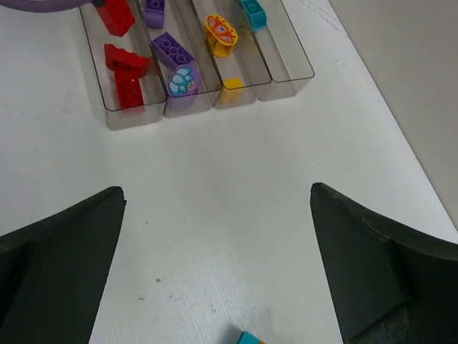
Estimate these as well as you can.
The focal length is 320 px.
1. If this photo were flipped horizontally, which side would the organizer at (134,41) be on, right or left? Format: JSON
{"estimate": "right"}
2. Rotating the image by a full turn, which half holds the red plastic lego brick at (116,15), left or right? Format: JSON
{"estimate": "left"}
